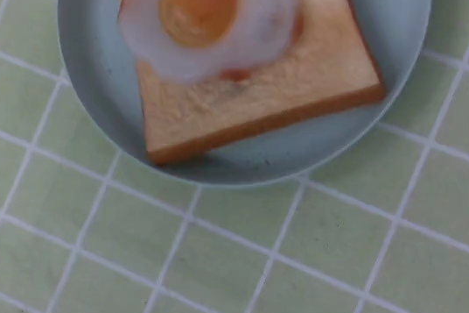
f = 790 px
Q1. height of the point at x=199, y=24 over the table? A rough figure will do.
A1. roughly 0.03 m

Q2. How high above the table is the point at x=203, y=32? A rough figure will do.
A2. roughly 0.03 m

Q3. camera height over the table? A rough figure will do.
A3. roughly 0.39 m

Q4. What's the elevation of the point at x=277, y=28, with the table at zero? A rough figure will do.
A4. roughly 0.03 m

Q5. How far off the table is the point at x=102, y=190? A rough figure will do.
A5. roughly 0.00 m

